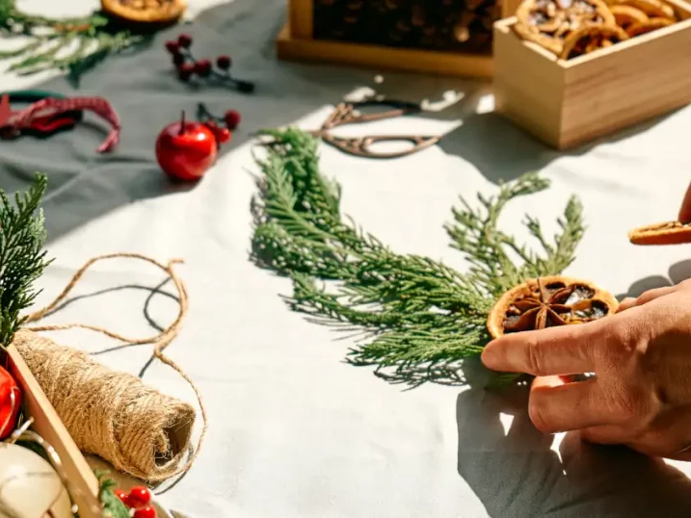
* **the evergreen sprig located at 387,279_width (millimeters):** 130
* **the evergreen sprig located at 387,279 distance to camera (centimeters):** 102.6
